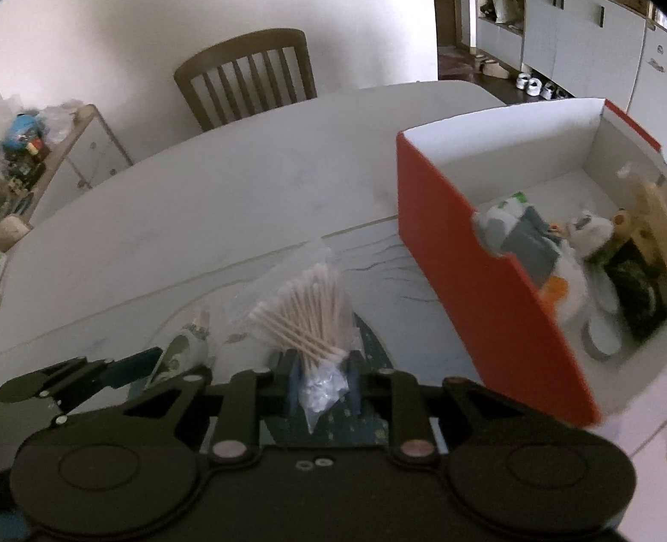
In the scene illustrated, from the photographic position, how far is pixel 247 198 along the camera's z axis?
0.344 m

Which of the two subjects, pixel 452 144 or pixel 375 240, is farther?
pixel 375 240

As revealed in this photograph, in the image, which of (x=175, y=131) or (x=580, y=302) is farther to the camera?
(x=175, y=131)

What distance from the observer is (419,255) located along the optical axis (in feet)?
0.817

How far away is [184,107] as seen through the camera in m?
0.938

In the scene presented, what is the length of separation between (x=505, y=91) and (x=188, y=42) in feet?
6.618

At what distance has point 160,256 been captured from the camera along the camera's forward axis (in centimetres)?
32.1

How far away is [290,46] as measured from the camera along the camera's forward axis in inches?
31.52

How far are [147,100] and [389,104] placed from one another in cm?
92.8

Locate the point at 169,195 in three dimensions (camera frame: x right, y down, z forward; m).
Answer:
(-0.220, -0.104, 0.382)

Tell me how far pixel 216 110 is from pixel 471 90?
870mm

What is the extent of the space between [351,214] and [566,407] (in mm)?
245

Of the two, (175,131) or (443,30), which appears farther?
(443,30)

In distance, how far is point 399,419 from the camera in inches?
2.71

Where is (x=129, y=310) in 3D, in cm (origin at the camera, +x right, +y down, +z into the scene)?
(-21.5, 4.0, 28.7)

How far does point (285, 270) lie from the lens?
0.186m

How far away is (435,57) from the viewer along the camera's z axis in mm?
985

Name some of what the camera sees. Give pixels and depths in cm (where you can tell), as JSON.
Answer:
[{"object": "wooden chair", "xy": [250, 89], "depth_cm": 94.5}, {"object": "plush toy", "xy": [584, 238], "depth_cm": 21.3}, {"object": "cluttered side cabinet", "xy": [54, 161]}, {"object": "grey packet", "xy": [524, 243], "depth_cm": 20.3}, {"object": "red box", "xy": [481, 281], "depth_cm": 16.3}]
